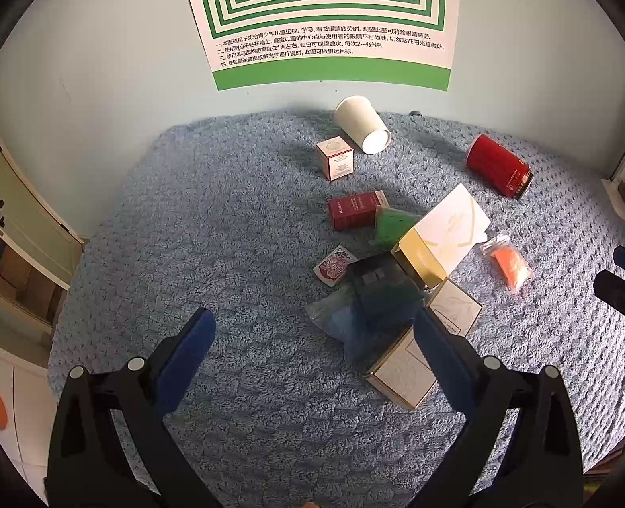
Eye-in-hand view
Prompt: how far point (156, 161) from point (373, 151)
Measure in meters. Roughly is fine.
Response: 0.44 m

Prompt: In three-dimensional space, how far apart are point (438, 200) and point (306, 162) in meters? Roughly is fine.
Response: 0.20 m

Prompt: What's the spatial distance between point (404, 418) and point (190, 157) in meters? Roughly is fine.
Response: 0.52 m

Prompt: Distance from camera: which is greater, point (438, 200) or point (404, 418)?
Response: point (438, 200)

Prompt: Looking at this photo, what's the depth of point (306, 162) in meters? Roughly is fine.
Response: 0.36 m

Prompt: How much distance separates the camera from point (190, 157) in meters? Roughly is fine.
Response: 0.42 m

Prompt: I need to know which of point (156, 161) and point (486, 69) is farther from the camera.
Response: point (156, 161)

